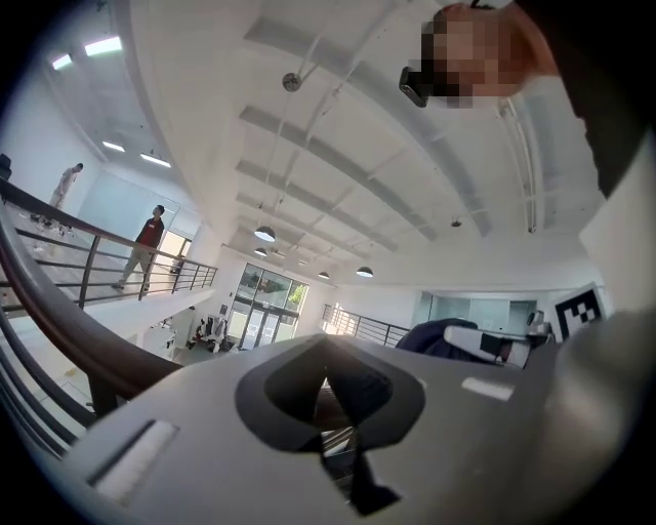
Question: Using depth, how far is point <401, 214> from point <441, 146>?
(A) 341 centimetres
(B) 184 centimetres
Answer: B

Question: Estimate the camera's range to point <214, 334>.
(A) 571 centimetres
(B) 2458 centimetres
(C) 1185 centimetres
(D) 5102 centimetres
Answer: A

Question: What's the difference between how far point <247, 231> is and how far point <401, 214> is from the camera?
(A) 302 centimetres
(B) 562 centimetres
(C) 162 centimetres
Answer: A

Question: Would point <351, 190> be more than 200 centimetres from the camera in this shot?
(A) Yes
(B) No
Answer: A

